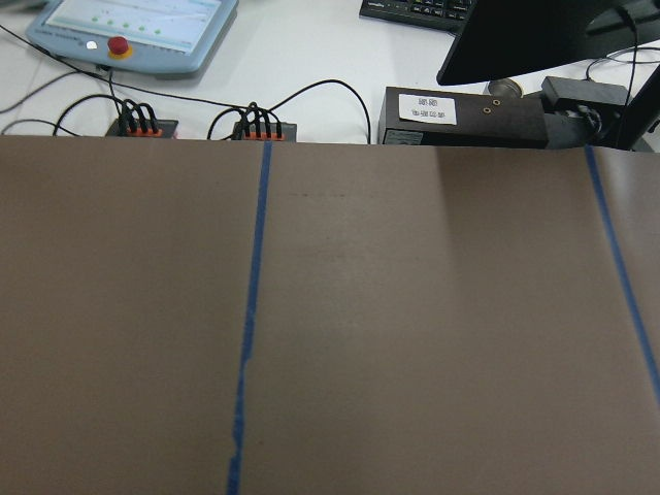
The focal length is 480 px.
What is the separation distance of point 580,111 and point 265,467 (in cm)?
65.4

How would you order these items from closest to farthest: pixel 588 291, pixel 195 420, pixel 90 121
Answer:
pixel 195 420
pixel 588 291
pixel 90 121

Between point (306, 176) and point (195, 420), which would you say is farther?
point (306, 176)

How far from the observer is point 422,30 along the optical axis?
2.814ft

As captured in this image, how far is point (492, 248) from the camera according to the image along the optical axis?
1.734ft

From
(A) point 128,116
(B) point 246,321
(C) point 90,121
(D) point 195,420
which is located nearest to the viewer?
(D) point 195,420

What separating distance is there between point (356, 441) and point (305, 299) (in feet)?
0.470

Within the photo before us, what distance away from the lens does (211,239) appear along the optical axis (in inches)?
20.21

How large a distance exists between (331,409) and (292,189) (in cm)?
24.9

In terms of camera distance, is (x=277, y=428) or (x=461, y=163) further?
(x=461, y=163)

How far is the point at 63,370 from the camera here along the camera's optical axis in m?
0.438

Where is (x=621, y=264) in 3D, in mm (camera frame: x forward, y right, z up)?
(528, 322, -21)

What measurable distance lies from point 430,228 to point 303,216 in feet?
0.470

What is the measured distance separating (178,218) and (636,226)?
1.720 feet

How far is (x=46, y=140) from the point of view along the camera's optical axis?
0.565 metres

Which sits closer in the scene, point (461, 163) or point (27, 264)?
point (27, 264)

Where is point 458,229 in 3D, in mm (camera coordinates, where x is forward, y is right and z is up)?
(537, 143, 19)

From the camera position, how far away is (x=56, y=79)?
0.755 metres

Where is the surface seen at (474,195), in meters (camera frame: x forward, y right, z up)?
(0.561, 0.169, 0.060)

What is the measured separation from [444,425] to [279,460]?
15.1 cm

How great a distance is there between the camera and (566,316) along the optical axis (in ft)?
1.622

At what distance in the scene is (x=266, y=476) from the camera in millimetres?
406

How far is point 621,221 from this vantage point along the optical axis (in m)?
0.556
